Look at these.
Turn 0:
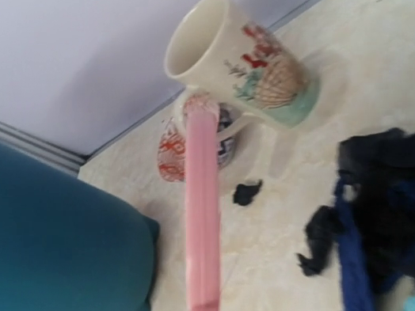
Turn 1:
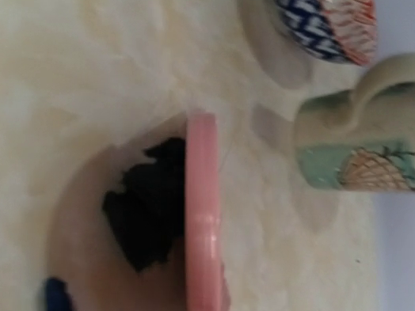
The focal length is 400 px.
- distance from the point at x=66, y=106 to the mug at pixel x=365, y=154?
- Around 19.5 cm, point to point.
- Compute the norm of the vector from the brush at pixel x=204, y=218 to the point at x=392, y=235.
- Looks like 41.4 cm.
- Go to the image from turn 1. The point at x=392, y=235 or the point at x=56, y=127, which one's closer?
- The point at x=56, y=127 sits closer.
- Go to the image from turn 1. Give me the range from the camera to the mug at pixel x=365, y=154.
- Looks like 26.4 cm.
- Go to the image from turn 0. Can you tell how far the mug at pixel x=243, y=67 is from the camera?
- Somewhere near 34.9 cm.
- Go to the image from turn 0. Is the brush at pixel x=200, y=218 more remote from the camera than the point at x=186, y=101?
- no
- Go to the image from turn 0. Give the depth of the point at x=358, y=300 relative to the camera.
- Estimated at 26.4 cm.
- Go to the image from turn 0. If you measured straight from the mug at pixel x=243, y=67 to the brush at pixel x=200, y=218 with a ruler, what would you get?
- roughly 25.8 cm
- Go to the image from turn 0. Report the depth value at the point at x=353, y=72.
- Around 38.2 cm.
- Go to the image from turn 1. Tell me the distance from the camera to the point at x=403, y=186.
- The depth is 26.1 cm.
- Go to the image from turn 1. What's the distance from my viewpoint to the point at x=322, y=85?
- Approximately 35.0 cm.
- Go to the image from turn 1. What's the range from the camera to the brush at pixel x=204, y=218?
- Around 11.1 cm.
